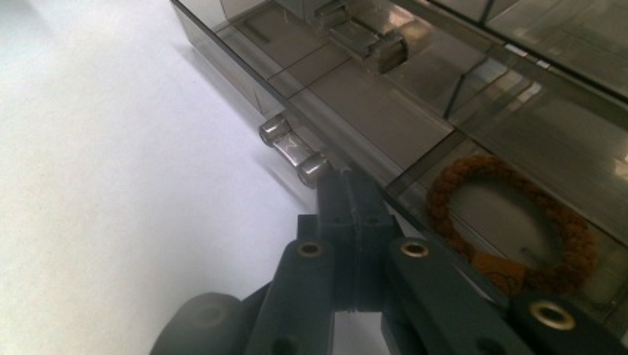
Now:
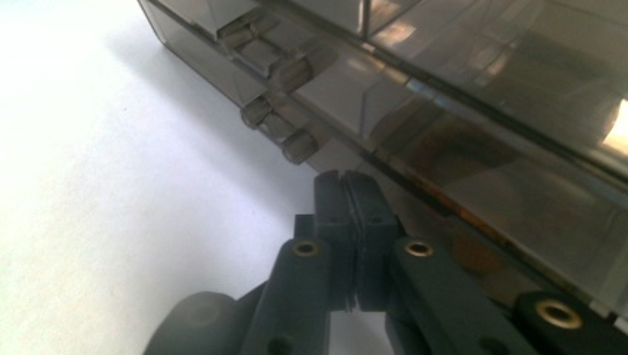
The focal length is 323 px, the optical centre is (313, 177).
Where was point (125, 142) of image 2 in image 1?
[197, 111]
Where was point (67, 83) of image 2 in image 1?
[140, 53]
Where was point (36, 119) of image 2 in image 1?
[113, 84]
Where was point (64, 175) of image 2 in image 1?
[142, 137]
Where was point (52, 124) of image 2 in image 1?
[128, 91]
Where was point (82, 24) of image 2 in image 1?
out of view
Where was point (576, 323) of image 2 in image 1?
on the gripper
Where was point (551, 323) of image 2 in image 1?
on the gripper
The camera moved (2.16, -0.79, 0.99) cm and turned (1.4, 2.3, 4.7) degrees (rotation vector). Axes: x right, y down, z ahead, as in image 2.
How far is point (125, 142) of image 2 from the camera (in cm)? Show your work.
Same point in image 1: (197, 111)
Lens distortion: small
Corrected for the turn = (197, 111) rotated by (-1.4, -2.3, -4.7) degrees = (178, 129)
Parallax in x = 178 - 125 = 53 px
Pixels from centre = 178 - 313 = -135 px
Depth = (focal length * move right - pixels from centre * move ahead) / parallax = (323 * 2.16 - (-135) * 0.99) / 53 = (697.68 - (-133.65)) / 53 = 831.33 / 53 = 15.7 cm
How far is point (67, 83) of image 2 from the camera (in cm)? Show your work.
Same point in image 1: (140, 53)
Lens distortion: small
Corrected for the turn = (140, 53) rotated by (-1.4, -2.3, -4.7) degrees = (115, 74)
Parallax in x = 115 - 67 = 48 px
Pixels from centre = 115 - 313 = -198 px
Depth = (focal length * move right - pixels from centre * move ahead) / parallax = (323 * 2.16 - (-198) * 0.99) / 48 = (697.68 - (-196.02)) / 48 = 893.7 / 48 = 18.6 cm
